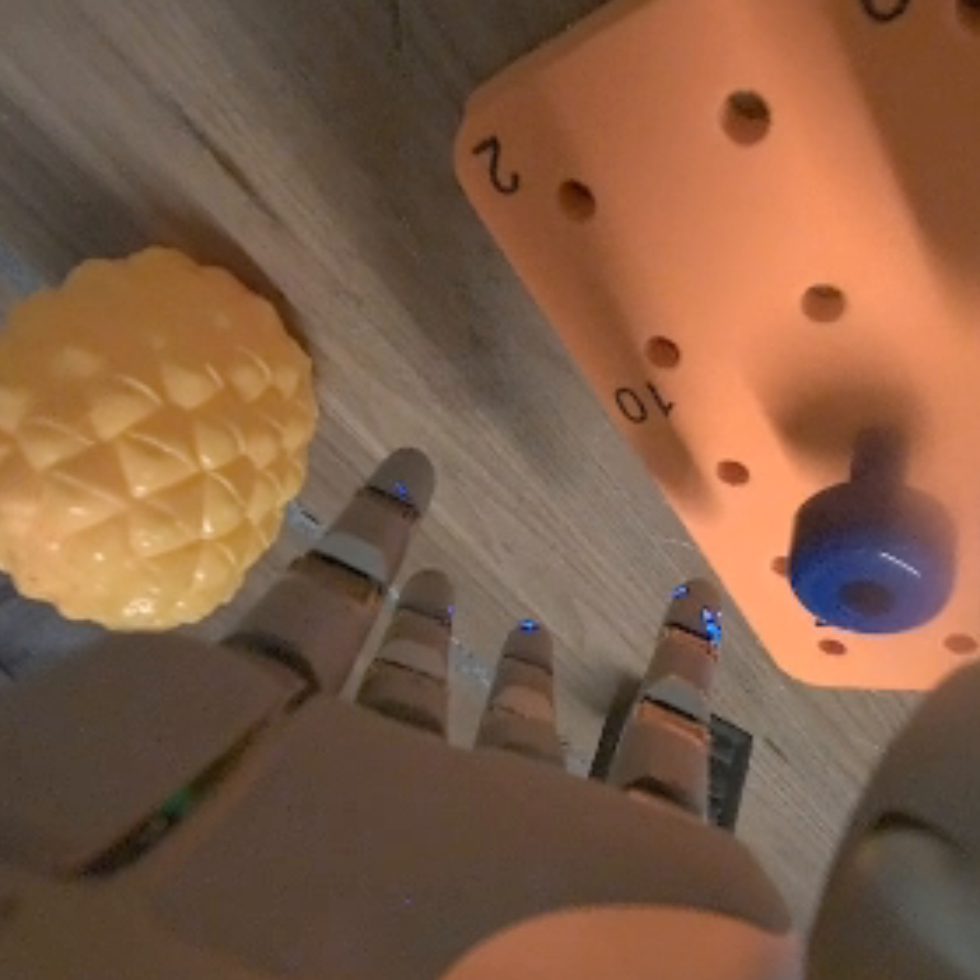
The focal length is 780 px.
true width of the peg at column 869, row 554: 3.1 cm
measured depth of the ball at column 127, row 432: 18.0 cm
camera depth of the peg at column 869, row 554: 14.9 cm
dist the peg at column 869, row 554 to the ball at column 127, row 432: 16.5 cm
